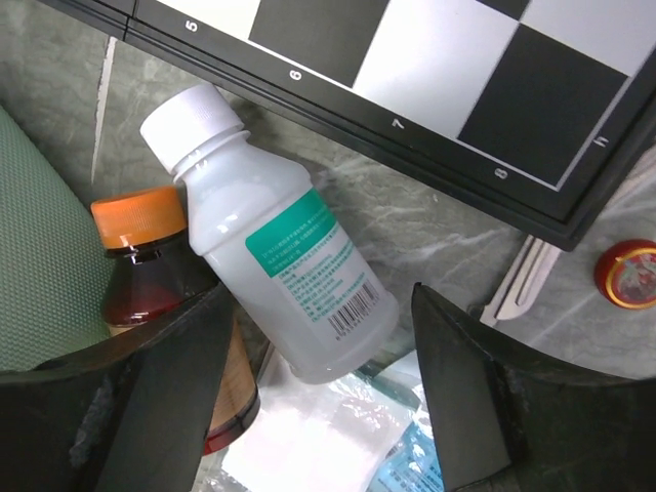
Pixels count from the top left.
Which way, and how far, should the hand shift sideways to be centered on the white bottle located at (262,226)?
Taken left-right from the claw, the white bottle located at (262,226) is located 1.6 cm left.

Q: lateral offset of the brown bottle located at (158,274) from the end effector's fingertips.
The lateral shift required before the jaws line up with the brown bottle located at (158,274) is 5.5 cm left.

